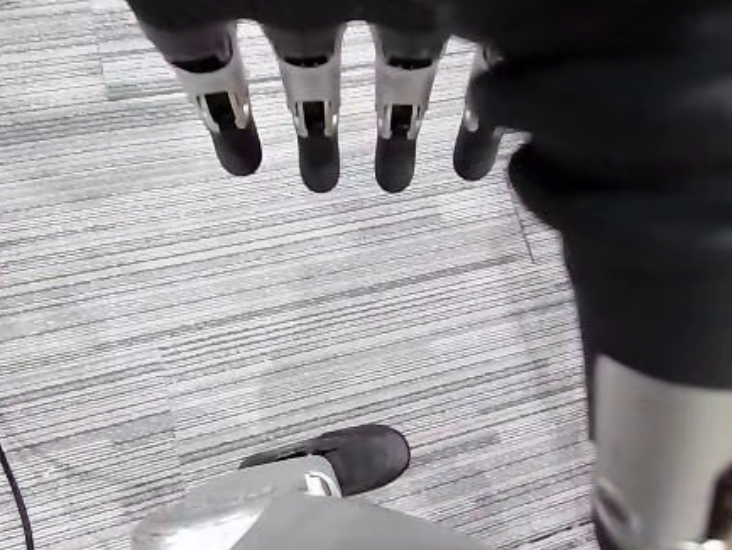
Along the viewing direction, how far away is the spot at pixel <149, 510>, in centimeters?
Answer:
roughly 50.6 centimeters
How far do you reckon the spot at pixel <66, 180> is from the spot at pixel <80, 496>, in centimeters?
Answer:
roughly 34.4 centimeters
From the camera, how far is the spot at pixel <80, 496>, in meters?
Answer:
roughly 0.500 meters
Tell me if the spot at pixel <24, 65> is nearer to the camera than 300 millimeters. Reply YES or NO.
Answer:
NO
